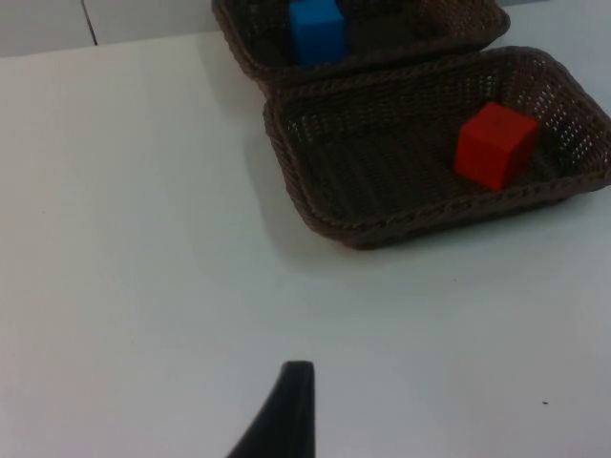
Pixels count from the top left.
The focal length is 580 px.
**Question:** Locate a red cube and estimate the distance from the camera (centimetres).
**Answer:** (495, 143), 50.1 cm

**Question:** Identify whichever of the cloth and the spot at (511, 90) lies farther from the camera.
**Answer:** I can't find the cloth in this picture.

